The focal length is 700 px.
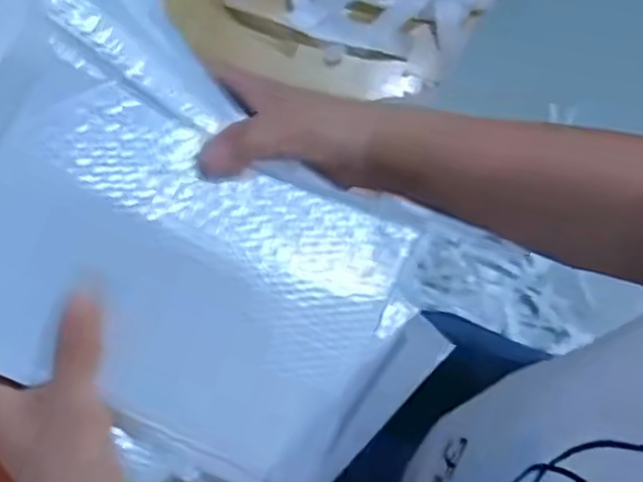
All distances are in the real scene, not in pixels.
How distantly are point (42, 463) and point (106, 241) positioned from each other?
117 millimetres

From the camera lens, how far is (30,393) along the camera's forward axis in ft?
1.095

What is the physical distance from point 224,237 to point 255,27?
0.829 ft

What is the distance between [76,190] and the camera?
0.346 m

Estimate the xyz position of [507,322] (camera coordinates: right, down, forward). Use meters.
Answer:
(0.293, 0.132, 1.194)

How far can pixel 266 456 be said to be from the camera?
36.6cm

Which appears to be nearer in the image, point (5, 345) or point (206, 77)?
point (5, 345)

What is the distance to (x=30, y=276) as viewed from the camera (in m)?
0.346

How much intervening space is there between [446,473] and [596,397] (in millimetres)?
138

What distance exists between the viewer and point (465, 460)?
0.414 metres

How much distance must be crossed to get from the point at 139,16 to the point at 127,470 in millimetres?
249

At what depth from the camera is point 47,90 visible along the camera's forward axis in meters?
0.342

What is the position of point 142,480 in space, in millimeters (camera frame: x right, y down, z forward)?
(-94, 126, 355)

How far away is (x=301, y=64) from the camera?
557 millimetres

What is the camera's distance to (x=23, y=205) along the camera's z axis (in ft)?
1.121

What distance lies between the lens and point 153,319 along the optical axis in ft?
1.192

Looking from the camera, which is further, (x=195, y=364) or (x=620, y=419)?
(x=195, y=364)

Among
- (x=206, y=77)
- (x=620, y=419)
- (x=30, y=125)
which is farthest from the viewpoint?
(x=206, y=77)

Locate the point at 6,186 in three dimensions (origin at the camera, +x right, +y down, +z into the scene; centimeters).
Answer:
(-16.2, -2.8, 33.8)

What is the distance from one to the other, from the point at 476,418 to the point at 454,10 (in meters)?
0.315

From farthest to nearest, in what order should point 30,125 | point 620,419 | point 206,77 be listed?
point 206,77, point 30,125, point 620,419

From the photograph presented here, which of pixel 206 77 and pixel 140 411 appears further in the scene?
pixel 206 77

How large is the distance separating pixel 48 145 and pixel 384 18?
321 mm
